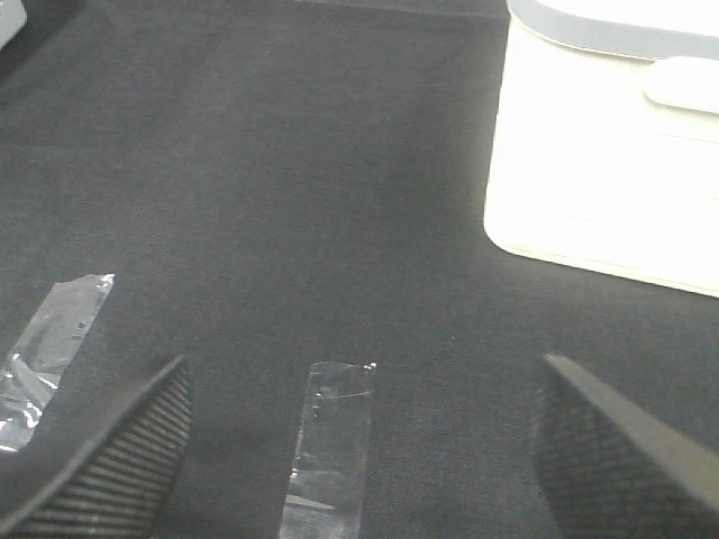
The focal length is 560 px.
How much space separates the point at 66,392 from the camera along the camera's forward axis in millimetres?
373

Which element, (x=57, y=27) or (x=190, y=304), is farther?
(x=57, y=27)

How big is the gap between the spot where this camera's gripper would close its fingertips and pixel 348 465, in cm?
24.6

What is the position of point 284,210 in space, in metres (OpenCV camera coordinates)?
(-0.064, -0.034, 0.482)

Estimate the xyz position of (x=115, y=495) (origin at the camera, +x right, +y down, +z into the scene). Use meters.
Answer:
(-0.037, 0.038, 0.087)

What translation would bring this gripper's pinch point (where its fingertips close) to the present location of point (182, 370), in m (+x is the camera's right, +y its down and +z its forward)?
(-0.036, -0.007, -0.005)

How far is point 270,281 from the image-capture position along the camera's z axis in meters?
0.433

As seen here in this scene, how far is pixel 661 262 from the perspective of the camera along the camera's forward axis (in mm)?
414

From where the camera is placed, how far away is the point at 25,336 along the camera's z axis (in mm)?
400

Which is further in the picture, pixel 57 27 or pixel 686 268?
pixel 57 27

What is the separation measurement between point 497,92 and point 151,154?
35.4cm

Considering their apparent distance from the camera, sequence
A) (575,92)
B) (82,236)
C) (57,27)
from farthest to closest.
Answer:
(57,27) > (82,236) > (575,92)

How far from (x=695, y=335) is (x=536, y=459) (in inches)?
14.02

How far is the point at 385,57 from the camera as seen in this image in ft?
2.088

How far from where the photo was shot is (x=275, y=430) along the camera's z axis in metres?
0.358

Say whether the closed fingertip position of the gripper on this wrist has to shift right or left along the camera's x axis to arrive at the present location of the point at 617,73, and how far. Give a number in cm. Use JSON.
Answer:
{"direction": "right", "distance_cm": 14.1}

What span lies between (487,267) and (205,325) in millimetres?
220

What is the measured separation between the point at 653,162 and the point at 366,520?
27.5 centimetres

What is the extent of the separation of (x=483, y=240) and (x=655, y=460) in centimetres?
39.1

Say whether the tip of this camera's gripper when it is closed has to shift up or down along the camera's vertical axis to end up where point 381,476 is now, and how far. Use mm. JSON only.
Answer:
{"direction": "down", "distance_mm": 106}

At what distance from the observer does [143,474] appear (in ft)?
0.319

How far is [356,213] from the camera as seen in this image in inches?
18.91

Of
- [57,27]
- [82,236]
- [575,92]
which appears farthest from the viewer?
[57,27]

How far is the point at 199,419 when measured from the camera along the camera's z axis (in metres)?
0.362

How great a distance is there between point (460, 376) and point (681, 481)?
1.042 ft

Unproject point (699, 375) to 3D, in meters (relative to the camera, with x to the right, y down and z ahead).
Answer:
(0.232, 0.086, 0.387)

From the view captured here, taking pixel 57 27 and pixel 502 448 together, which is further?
pixel 57 27
